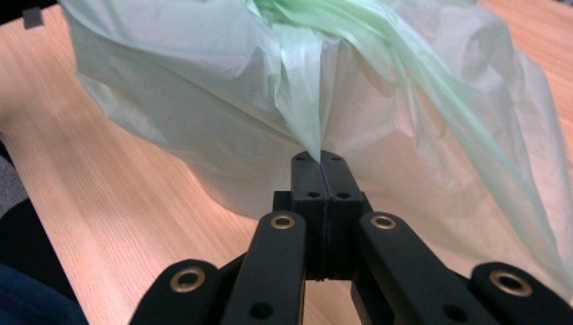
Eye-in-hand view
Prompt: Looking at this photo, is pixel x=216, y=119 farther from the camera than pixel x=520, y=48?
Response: No

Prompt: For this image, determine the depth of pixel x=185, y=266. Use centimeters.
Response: ~6.0 cm

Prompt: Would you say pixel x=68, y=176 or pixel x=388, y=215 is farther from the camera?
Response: Pixel x=68, y=176

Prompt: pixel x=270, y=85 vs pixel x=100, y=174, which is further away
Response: Pixel x=100, y=174

